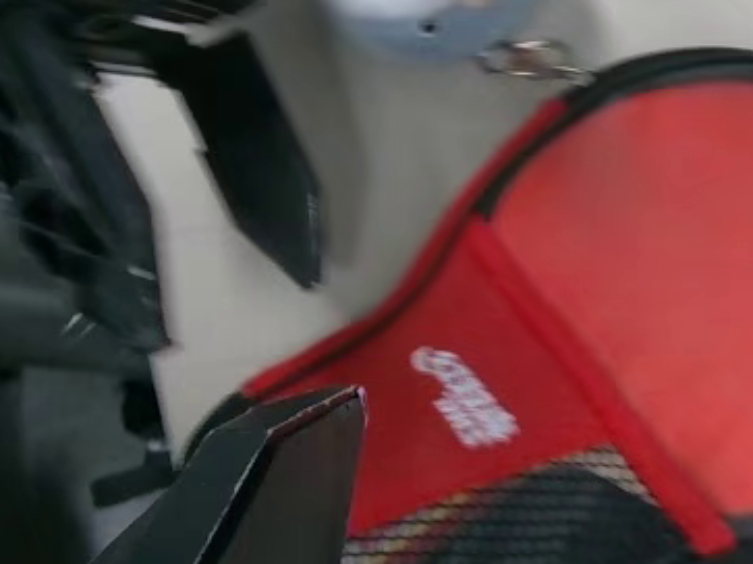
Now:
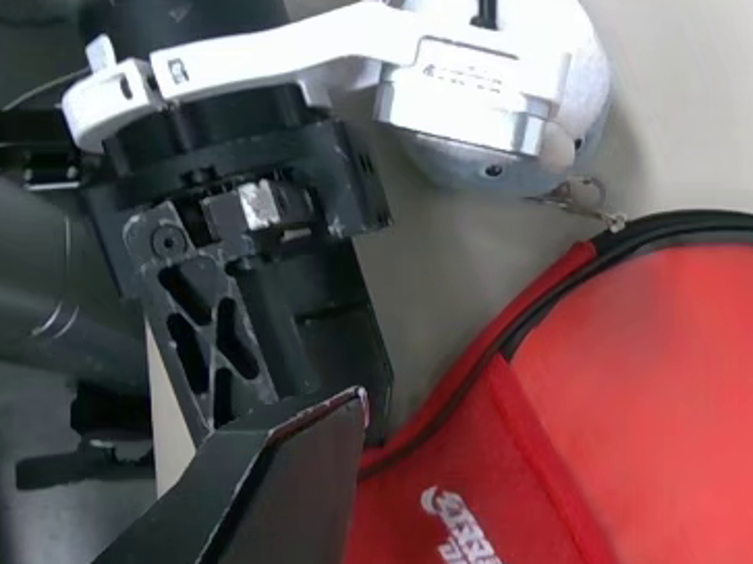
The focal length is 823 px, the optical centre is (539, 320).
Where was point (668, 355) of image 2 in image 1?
[652, 196]
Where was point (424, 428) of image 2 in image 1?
[409, 293]
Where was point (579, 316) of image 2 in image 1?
[554, 168]
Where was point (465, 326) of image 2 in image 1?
[444, 201]
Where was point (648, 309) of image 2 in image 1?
[624, 154]
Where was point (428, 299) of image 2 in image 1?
[403, 180]
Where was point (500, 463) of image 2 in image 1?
[491, 317]
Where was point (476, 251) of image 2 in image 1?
[445, 128]
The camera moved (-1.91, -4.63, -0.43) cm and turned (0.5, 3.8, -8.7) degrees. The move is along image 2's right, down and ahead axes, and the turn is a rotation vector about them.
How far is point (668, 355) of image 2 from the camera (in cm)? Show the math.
Match in image 1: (652, 196)
Lens distortion: small
Without the rotation = (652, 196) rotated by (-0.5, -3.8, 8.7) degrees = (614, 218)
Shift in y = 218 − 355 = -137 px
Pixels from centre = 218 − 320 = -102 px
Depth = (focal length × move down − pixels from centre × move ahead) ÷ shift = (823 × (-4.63) − (-102) × (-0.43)) ÷ (-137) = (-3810.49 − 43.86) ÷ (-137) = -3854.35 ÷ (-137) = 28.1 cm
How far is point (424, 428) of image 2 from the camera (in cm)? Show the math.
Match in image 1: (409, 293)
Lens distortion: small
Without the rotation = (409, 293) rotated by (-0.5, -3.8, 8.7) degrees = (358, 276)
Shift in y = 276 − 428 = -152 px
Pixels from centre = 276 − 320 = -44 px
Depth = (focal length × move down − pixels from centre × move ahead) ÷ shift = (823 × (-4.63) − (-44) × (-0.43)) ÷ (-152) = (-3810.49 − 18.92) ÷ (-152) = -3829.41 ÷ (-152) = 25.2 cm
